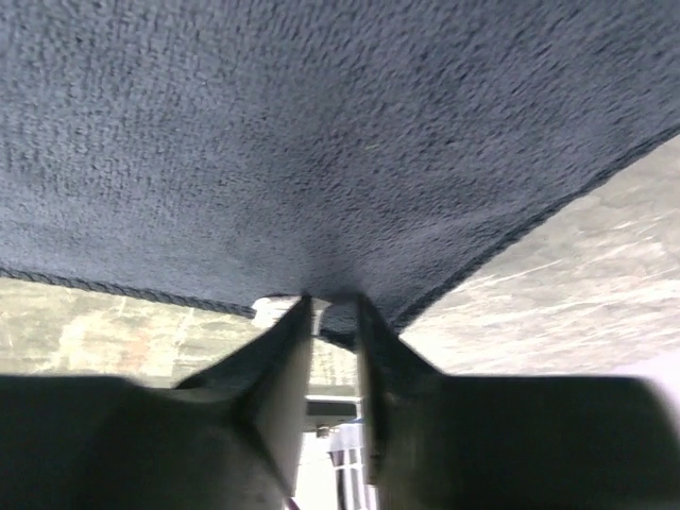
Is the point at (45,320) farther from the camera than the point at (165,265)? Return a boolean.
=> True
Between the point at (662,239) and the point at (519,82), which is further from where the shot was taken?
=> The point at (662,239)
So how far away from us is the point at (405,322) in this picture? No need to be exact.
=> 0.17 m
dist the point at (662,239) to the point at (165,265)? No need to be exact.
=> 0.16 m
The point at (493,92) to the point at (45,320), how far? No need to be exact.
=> 0.16 m
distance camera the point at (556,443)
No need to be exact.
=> 0.03 m
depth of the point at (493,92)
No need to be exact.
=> 0.08 m
